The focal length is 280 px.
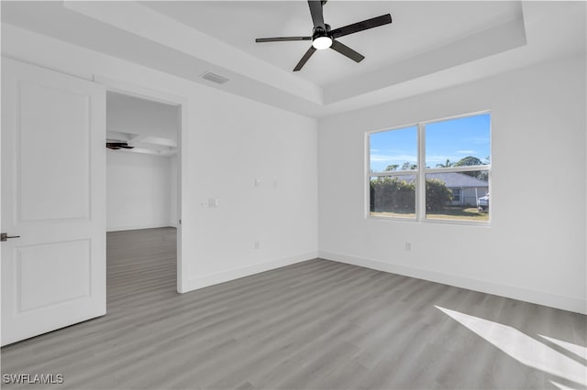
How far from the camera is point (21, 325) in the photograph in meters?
2.40

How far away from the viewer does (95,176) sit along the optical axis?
2.85m

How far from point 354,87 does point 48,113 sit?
364cm

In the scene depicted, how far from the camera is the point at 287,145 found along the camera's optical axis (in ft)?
16.6

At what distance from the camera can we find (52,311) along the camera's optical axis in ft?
8.43

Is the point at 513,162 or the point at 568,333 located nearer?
the point at 568,333

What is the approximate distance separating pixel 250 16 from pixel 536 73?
3238 millimetres

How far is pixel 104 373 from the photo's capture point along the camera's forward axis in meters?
1.99

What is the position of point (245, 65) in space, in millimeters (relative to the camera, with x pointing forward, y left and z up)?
(3533, 598, 1611)

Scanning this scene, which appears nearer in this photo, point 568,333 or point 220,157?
point 568,333

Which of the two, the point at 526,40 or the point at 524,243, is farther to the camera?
the point at 524,243

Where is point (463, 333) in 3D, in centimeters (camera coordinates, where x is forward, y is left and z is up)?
(255, -153, -125)

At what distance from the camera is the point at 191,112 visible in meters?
3.72

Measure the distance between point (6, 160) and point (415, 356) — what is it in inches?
144

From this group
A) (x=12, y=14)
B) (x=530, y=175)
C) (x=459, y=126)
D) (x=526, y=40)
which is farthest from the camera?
(x=459, y=126)

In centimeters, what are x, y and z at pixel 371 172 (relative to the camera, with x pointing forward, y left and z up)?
(495, -135, 39)

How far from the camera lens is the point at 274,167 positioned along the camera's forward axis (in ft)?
15.9

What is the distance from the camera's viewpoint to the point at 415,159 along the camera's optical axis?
4.40m

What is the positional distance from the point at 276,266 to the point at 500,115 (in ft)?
12.5

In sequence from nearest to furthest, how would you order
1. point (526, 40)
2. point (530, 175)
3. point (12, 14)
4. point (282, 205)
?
point (12, 14), point (526, 40), point (530, 175), point (282, 205)

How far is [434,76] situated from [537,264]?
8.23ft

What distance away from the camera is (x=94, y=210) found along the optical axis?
9.33 ft

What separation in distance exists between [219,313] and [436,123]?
386 centimetres
